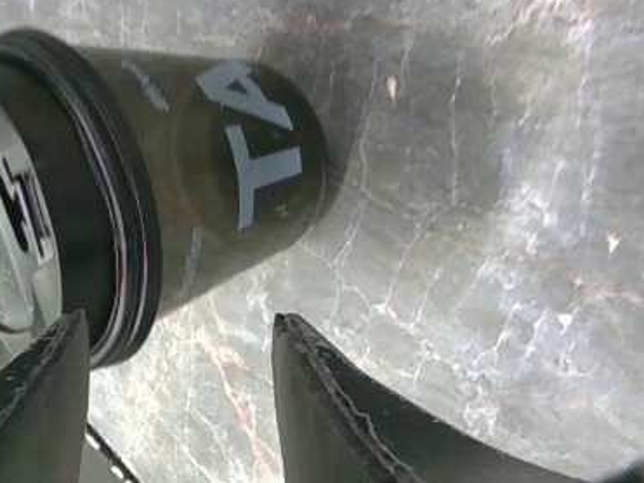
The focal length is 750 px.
Query: Looking at this photo, what's the depth of pixel (460,214)?
Result: It's roughly 22.3 cm from the lens.
Query: Distance between pixel (283,86) and pixel (365,355) please
Result: 9.1 cm or so.
Query: Using depth, how far is pixel (420,445) from pixel (414,226)?
Result: approx 15.1 cm
Query: Along the viewing direction, how far away is pixel (191,266)?
Result: Around 18.5 cm.
Query: I need to know: is pixel (283,86) over 40 cm from the camera?
Result: no
Query: What's the depth of pixel (420,445) in this frame?
Result: 8.5 cm, roughly.
